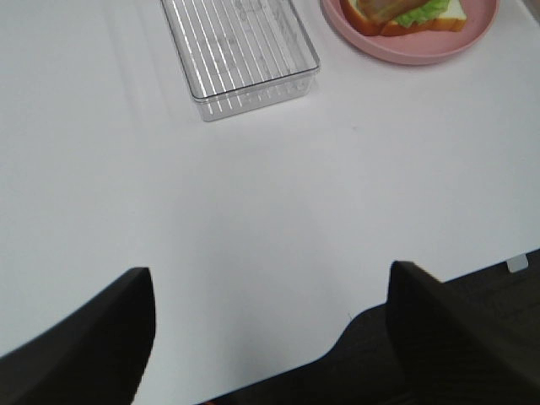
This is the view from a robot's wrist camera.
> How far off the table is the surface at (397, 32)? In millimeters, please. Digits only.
15
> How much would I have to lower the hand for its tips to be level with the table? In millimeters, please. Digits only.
263
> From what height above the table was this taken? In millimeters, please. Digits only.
386
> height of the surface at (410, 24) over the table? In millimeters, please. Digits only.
29
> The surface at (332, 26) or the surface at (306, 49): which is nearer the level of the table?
surface at (332, 26)
